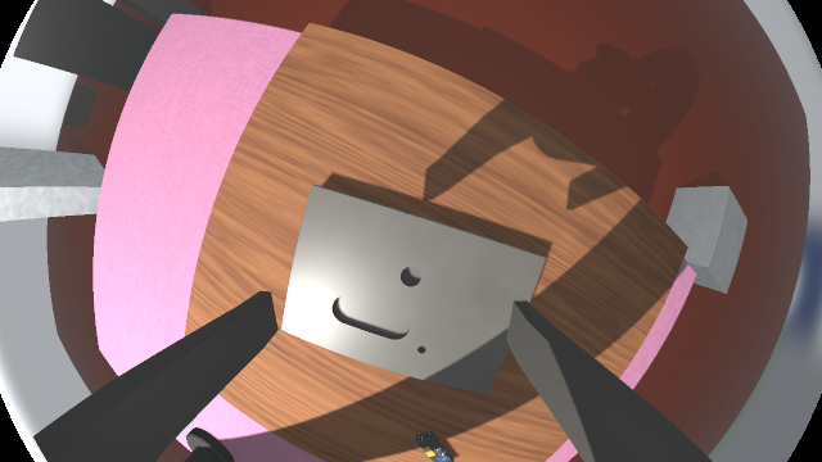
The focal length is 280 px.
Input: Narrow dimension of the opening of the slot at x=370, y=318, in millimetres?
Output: 24
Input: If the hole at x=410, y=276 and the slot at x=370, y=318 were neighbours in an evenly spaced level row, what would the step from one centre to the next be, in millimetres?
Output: 46
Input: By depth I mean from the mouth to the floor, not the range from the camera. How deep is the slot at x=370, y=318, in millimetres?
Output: 7
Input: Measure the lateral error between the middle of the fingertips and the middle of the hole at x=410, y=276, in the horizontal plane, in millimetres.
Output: 6
